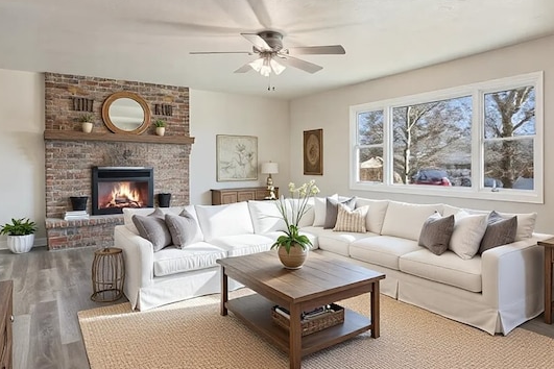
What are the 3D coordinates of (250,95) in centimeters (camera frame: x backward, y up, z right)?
(-782, 188, -54)

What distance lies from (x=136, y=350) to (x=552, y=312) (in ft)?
10.9

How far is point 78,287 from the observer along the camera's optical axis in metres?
4.14

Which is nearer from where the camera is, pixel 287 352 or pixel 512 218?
pixel 287 352

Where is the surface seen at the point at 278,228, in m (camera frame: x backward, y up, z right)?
(-4.86, -0.57, 0.02)

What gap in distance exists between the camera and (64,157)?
20.1ft

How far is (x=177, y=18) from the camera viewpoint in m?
3.57

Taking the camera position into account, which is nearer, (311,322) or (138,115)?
(311,322)

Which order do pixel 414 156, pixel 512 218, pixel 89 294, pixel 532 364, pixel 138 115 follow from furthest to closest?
pixel 138 115 > pixel 414 156 > pixel 89 294 > pixel 512 218 > pixel 532 364

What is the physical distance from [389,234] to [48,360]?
11.1 feet

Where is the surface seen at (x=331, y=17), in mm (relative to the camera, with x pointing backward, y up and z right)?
(-3483, 1596, 519)

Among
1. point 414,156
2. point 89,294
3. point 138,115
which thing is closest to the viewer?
point 89,294

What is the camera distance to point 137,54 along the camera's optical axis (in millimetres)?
4841

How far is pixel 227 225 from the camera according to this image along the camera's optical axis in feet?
14.7

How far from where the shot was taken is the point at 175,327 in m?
3.10

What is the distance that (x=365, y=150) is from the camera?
6.49m

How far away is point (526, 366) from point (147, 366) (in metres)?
2.50

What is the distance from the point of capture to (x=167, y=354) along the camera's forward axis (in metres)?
2.68

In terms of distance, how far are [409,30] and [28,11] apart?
367cm

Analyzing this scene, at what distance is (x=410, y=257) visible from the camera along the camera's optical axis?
3.48 metres

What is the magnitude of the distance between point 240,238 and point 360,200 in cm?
171

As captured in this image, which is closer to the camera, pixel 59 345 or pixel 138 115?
pixel 59 345

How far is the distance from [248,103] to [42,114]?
3665 millimetres
